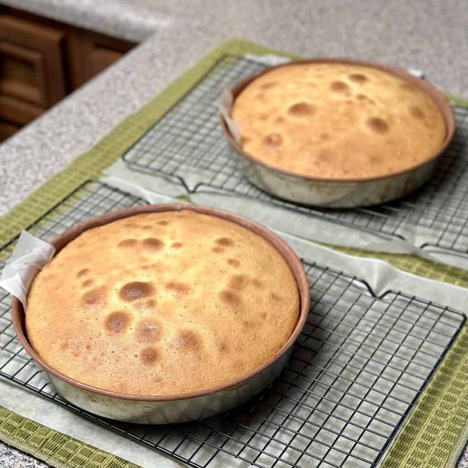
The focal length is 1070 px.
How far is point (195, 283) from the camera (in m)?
0.87
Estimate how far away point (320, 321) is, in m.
0.95
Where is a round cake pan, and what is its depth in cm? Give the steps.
Position in the image: (179, 401)
Opposite edges: (55, 387), (308, 295)
Span in the image = sqrt((308 - 55)**2 + (387 - 295)**2) = 269 px
Physical span ~ 20.5 cm
Distance = focal length * physical span / span in the image = 1070 * 20.5 / 269 = 81.5 cm
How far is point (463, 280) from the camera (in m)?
1.02
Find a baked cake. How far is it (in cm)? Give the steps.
Position in the image: (162, 305)
Opposite edges: (25, 316), (297, 292)
Span in the image = sqrt((297 - 25)**2 + (316 - 292)**2) = 273 px
Physical span ~ 22.0 cm
Distance = focal length * physical span / span in the image = 1070 * 22.0 / 273 = 86.2 cm
